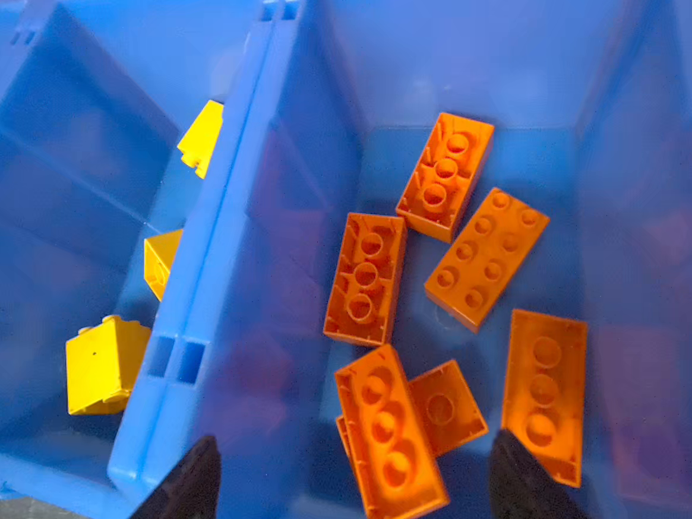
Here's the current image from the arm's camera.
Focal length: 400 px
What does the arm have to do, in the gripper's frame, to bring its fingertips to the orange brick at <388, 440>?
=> 0.7 in right; 2.6 in down; 2.1 in forward.
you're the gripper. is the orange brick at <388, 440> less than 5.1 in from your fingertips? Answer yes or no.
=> Yes.
